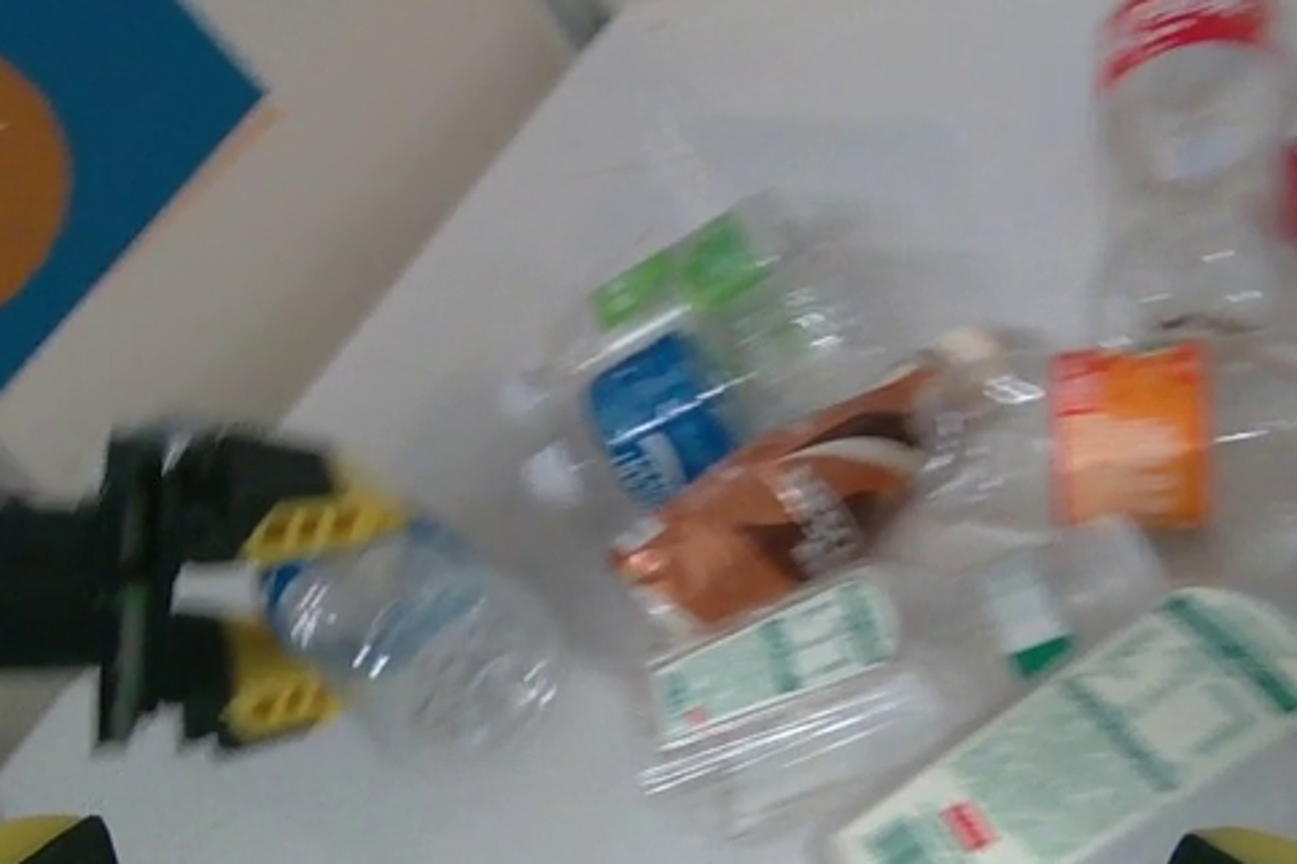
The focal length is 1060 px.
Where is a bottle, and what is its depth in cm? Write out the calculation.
Position in the image: (445, 650)
Endpoints: (343, 550), (517, 734)
Size in pixels = sqrt((517 - 343)**2 + (734 - 550)**2) = 253 px
Real size ~ 8.6 cm
Distance = focal length * real size / size in pixels = 1060 * 8.6 / 253 = 36.0 cm
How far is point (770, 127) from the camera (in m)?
0.596
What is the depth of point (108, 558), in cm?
32.2
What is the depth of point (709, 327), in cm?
43.5
